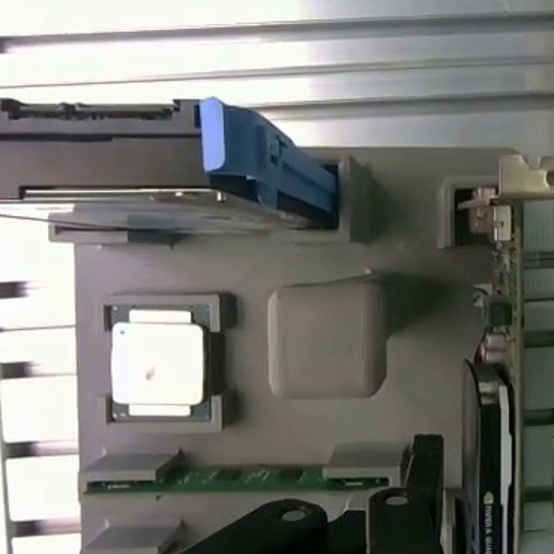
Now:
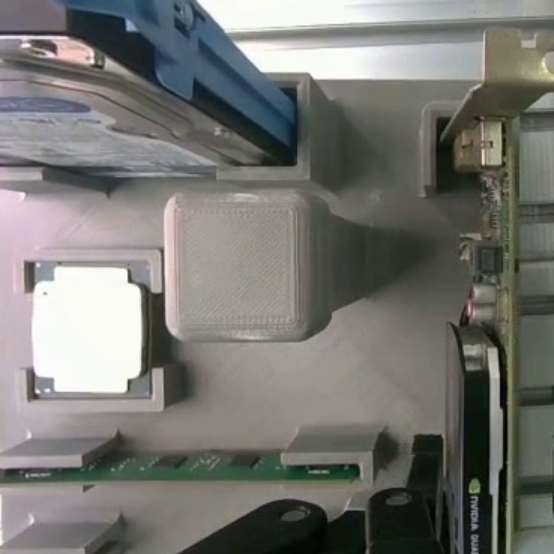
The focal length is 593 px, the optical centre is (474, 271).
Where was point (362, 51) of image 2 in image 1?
[388, 121]
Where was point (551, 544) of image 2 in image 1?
[552, 544]
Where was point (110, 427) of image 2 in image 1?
[174, 445]
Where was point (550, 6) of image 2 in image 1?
[549, 81]
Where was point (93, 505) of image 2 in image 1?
[160, 512]
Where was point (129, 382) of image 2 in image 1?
[192, 407]
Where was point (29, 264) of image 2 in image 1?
[107, 308]
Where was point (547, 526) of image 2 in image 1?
[548, 529]
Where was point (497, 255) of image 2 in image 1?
[507, 311]
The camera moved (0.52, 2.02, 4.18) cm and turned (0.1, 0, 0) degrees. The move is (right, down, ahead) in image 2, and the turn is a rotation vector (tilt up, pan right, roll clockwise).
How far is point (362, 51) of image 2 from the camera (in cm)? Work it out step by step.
Match in image 1: (388, 121)
Lens distortion: small
With the camera's turn undone = (388, 121) rotated by (-0.1, 0, 0) degrees = (388, 122)
Parallax in y = 122 - 51 = 71 px
Pixels from centre = 122 - 271 = -149 px
Depth = (focal length × move down - pixels from centre × move ahead) / parallax = (593 × 2.02 - (-149) × 4.18) / 71 = (1197.86 - (-622.82)) / 71 = 1820.68 / 71 = 25.6 cm
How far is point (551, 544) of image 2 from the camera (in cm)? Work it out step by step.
Match in image 1: (552, 544)
Lens distortion: small
With the camera's turn undone = (552, 544) rotated by (-0.1, 0, 0) degrees = (552, 545)
Parallax in x = 552 - 551 = 1 px, too small to triangulate
Estimated depth ≈ 26.0 cm
